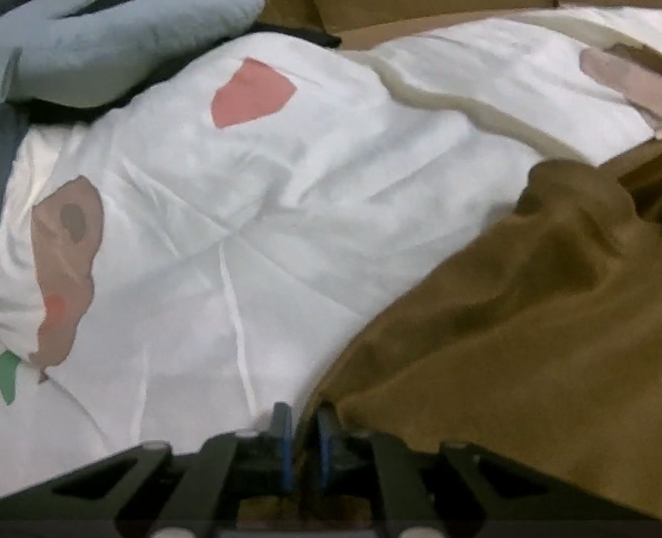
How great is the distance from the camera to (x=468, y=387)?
151 mm

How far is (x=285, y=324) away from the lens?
195 millimetres

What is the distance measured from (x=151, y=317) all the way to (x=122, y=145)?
0.144 m

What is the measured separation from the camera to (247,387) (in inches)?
7.04

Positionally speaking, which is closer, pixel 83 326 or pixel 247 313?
pixel 247 313

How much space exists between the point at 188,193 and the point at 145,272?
0.057 meters

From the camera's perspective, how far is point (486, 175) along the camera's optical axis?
0.219 meters

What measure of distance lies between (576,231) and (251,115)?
8.51 inches

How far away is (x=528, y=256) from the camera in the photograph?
0.160m

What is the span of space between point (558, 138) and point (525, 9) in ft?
1.023

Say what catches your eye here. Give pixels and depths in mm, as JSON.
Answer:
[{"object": "white patterned quilt", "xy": [245, 233], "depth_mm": 234}, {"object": "brown shirt", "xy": [560, 324], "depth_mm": 155}]

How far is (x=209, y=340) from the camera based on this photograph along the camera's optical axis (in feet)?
0.654

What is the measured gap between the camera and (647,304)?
0.147 metres

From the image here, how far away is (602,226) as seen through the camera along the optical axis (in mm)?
161

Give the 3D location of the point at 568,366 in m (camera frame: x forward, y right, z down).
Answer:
(0.144, 0.095, 0.036)

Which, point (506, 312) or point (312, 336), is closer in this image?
point (506, 312)

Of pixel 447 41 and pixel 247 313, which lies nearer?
pixel 247 313

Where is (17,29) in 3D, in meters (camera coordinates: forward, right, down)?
(0.282, -0.302, -0.253)
